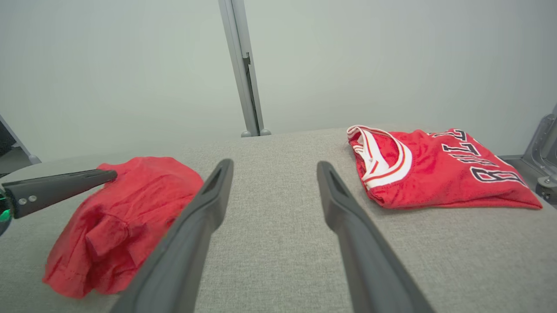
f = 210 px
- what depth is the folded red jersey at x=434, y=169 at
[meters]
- ~0.266 m
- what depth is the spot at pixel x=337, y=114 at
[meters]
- ~0.721 m
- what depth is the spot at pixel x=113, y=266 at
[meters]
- ~0.191 m
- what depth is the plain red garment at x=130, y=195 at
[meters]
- ~0.209 m
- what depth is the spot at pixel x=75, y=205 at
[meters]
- ~0.324 m
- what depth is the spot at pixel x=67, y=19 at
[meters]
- ~0.605 m
